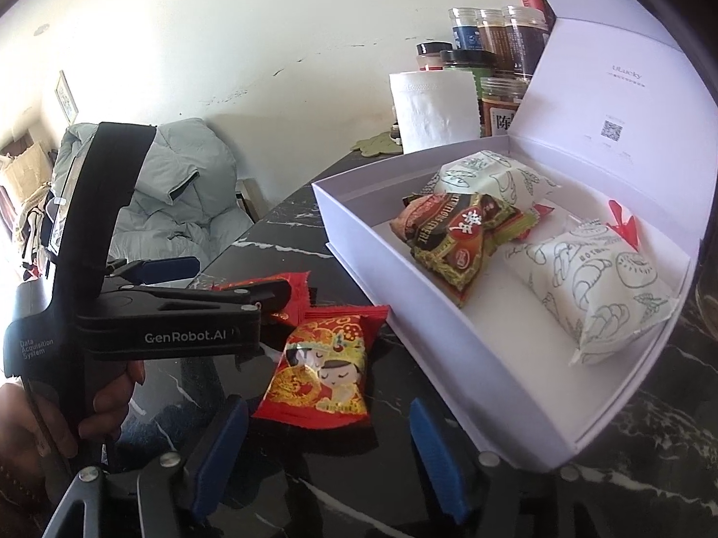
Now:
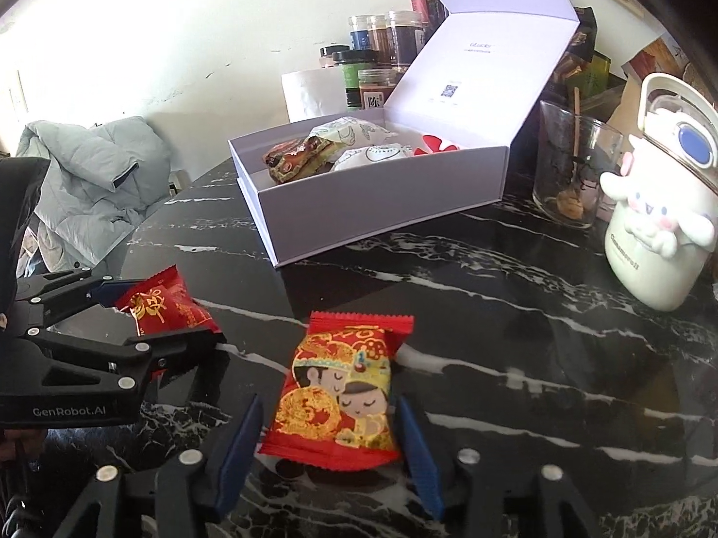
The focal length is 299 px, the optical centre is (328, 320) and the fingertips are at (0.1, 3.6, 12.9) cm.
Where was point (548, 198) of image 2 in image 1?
[707, 296]
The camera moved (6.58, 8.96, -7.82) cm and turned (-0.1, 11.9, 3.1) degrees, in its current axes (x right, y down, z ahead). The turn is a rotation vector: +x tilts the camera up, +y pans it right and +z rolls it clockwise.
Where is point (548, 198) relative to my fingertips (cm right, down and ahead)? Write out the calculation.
In image 1: (707, 296)
Lens distortion: too large to triangulate
Estimated depth ≈ 20.8 cm
Right of the camera ≈ 20.9 cm
Down from the camera ≈ -11.6 cm
Offset = (right, down, depth) − fingertips = (20.9, -11.6, 20.8) − (0.1, 3.6, 12.9) = (20.8, -15.2, 7.9) cm
Is that point where the fingertips would close? no
